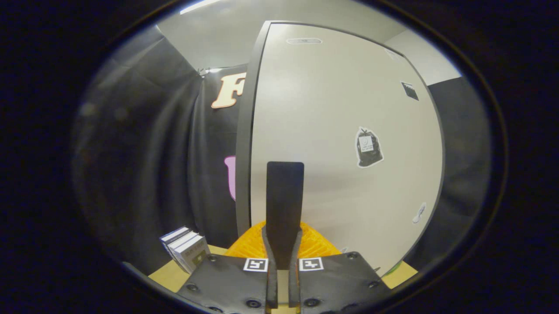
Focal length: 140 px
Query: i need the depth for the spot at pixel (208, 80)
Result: Somewhere near 0.750 metres.
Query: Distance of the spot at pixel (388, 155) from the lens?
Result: Looks like 0.150 metres.
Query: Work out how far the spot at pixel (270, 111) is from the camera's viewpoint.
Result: 0.156 metres.
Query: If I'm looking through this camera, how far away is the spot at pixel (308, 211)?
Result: That's 0.150 metres.
